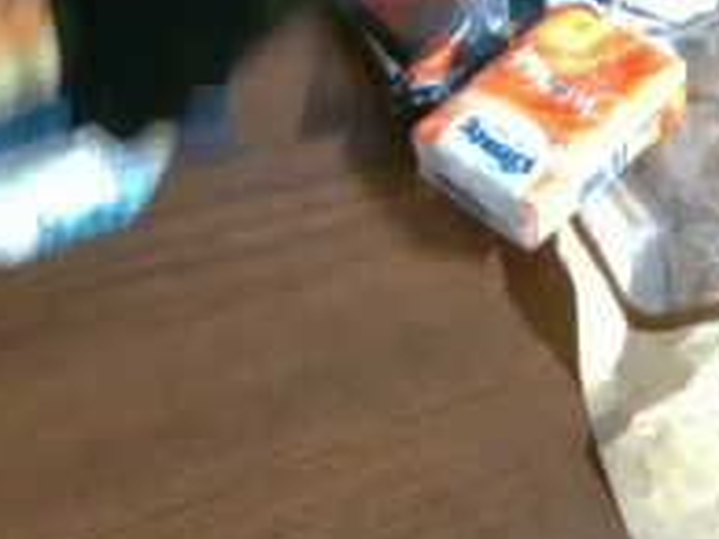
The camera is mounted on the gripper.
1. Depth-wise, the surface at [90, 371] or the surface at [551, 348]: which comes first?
surface at [90, 371]
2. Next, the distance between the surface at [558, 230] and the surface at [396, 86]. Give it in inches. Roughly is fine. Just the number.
3
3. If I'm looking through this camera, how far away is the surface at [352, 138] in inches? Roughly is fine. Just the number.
16
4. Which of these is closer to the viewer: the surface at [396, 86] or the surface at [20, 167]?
surface at [20, 167]
